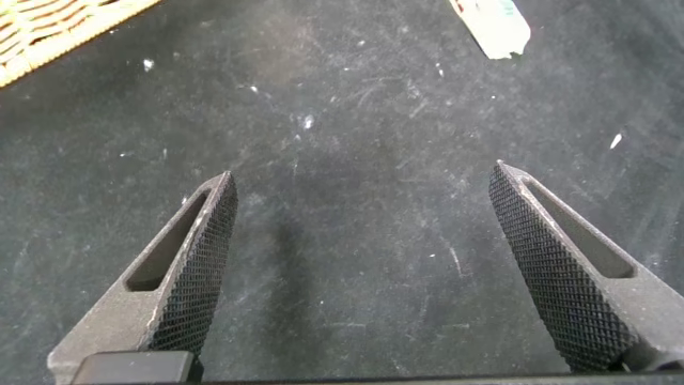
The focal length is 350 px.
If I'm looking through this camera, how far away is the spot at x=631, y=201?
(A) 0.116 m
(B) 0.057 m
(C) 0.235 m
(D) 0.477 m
C

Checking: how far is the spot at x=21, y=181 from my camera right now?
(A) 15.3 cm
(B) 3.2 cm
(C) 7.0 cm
A

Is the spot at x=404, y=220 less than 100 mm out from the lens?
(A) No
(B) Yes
A

